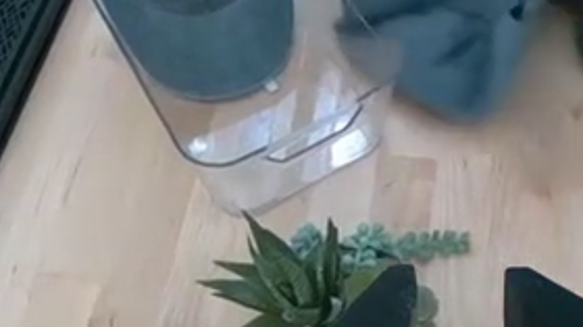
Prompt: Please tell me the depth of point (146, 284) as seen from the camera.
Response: I'd estimate 52 cm.

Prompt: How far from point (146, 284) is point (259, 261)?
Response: Somewhere around 15 cm.

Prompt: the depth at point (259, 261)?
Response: Roughly 40 cm from the viewpoint.

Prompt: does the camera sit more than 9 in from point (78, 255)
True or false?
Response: true

